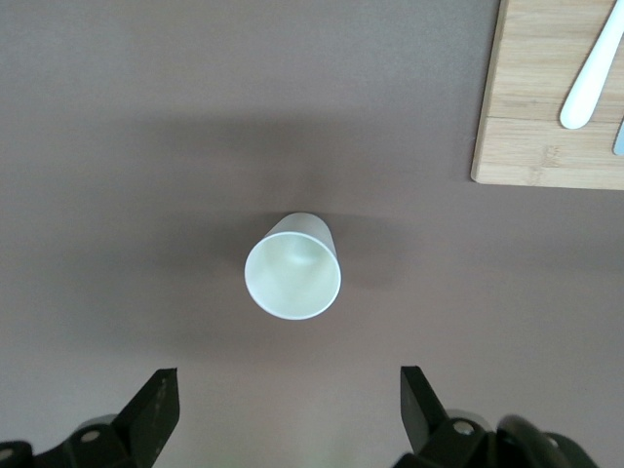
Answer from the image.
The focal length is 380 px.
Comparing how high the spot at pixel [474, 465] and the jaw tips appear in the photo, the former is lower.
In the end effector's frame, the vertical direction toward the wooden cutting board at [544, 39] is up.
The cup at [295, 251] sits 21.2cm from the gripper's fingertips.
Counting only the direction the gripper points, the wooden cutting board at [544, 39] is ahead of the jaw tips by 14.0cm.
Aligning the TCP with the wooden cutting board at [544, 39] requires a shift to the right.
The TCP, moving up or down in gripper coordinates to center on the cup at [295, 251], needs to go 2.0cm up.
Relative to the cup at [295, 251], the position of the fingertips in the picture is lower.
